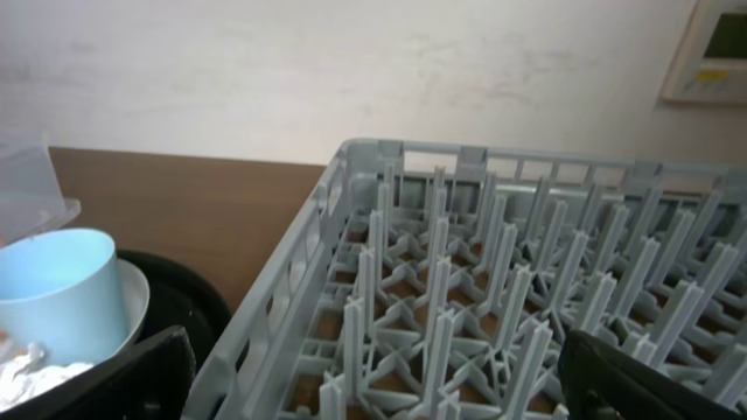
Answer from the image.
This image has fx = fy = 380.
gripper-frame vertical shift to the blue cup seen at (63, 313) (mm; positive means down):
69
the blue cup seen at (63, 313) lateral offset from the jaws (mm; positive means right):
-173
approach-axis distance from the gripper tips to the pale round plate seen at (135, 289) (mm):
182
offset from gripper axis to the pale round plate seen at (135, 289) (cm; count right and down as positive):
-19.5, 11.9
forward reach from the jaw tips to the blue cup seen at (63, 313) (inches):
3.7
